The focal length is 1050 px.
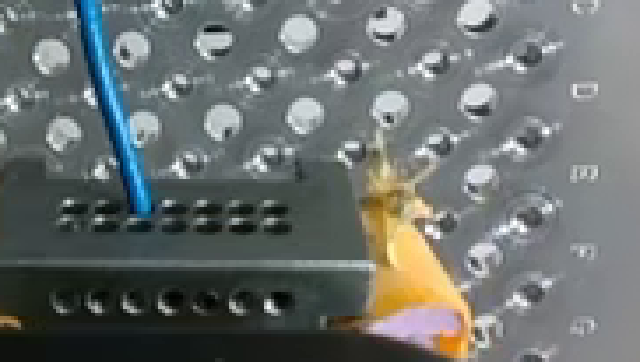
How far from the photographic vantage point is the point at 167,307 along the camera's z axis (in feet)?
0.368

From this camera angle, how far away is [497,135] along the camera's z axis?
256 millimetres

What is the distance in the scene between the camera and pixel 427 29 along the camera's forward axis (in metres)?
0.247

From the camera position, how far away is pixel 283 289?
113 mm

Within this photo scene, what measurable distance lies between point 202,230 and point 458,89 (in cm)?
14.6

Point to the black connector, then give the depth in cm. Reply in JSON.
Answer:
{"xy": [163, 240], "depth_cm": 11.3}

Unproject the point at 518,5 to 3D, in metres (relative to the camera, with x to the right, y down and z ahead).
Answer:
(0.044, -0.040, 0.245)

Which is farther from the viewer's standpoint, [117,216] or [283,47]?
[283,47]

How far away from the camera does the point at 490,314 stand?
27.3 cm

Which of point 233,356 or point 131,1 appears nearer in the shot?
point 233,356

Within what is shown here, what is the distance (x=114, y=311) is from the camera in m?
0.111

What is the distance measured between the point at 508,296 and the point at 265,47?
8.7 centimetres

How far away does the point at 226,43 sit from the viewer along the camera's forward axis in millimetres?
248

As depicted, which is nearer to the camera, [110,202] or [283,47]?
[110,202]

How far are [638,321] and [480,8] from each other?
0.290 feet

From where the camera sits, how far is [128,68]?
0.819ft

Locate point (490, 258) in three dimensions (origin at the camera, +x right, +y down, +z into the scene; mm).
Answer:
(41, 19, 267)

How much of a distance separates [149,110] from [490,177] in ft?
0.273
